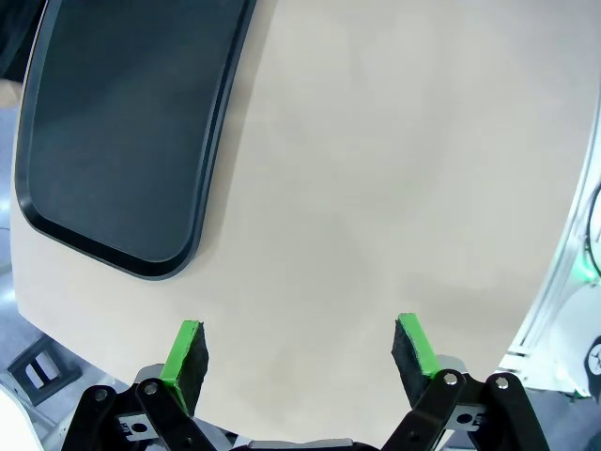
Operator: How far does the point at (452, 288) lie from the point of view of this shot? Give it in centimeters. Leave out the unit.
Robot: 26.7
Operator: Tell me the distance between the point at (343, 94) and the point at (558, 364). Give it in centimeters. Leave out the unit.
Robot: 48.7
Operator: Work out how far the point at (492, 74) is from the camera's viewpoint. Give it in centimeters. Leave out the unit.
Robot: 22.1
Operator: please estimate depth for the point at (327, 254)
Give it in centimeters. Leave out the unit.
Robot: 27.6
